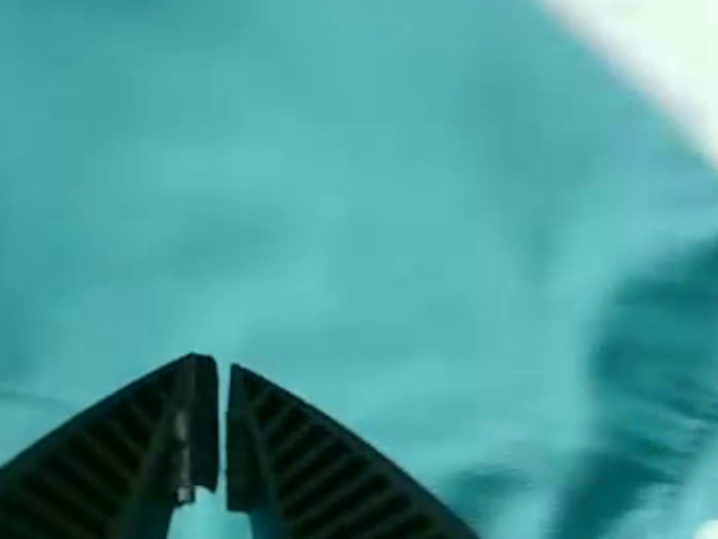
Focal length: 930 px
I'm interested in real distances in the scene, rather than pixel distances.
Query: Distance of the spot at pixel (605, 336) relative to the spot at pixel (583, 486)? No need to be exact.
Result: 4 cm
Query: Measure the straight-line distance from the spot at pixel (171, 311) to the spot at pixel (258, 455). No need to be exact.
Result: 9 cm
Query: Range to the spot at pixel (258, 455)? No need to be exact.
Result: 11 cm
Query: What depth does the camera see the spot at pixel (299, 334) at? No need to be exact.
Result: 20 cm
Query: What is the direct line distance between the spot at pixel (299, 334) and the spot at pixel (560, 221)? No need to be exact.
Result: 6 cm
